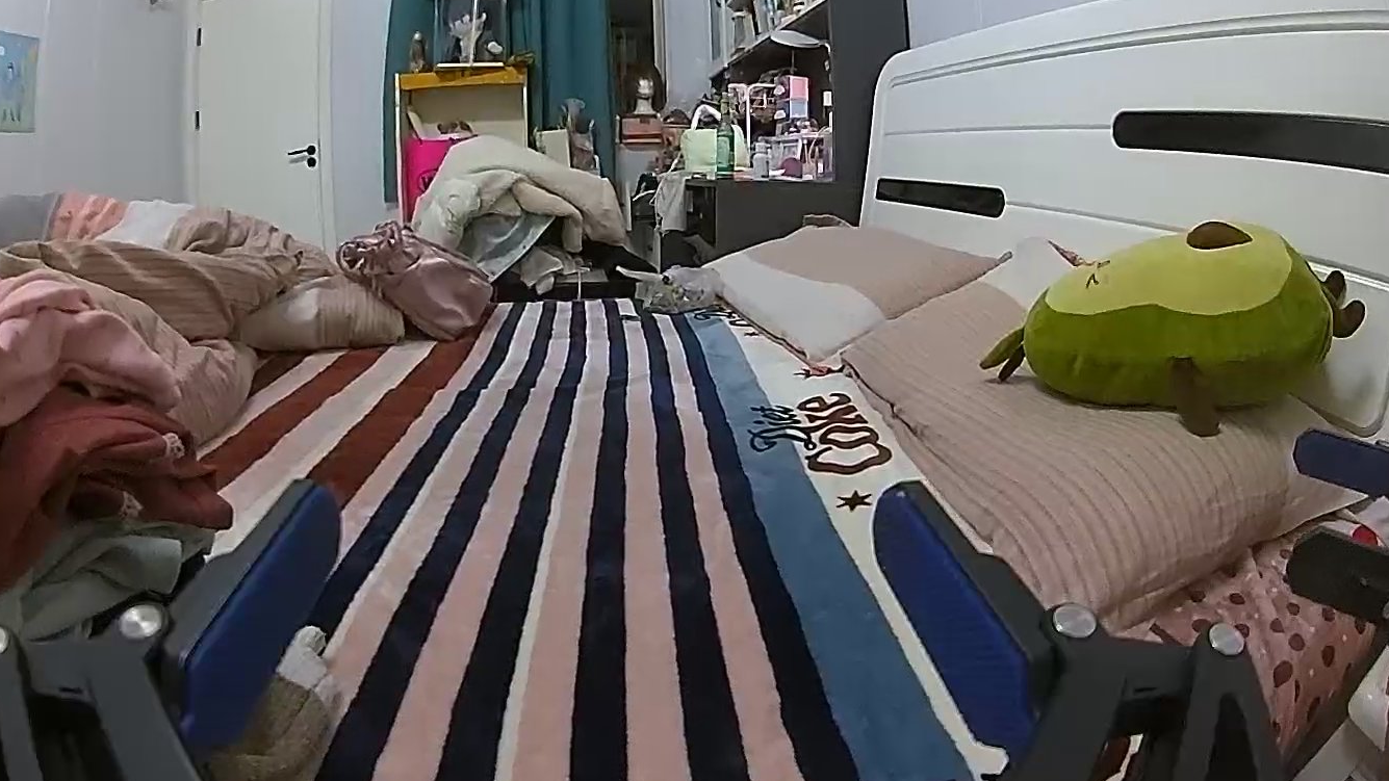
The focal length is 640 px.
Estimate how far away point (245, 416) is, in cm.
76.8
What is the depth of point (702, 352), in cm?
108.8
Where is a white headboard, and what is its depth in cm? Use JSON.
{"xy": [1053, 93], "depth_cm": 84.6}
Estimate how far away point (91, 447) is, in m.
0.201
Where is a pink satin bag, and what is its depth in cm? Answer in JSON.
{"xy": [434, 285], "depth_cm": 114.6}
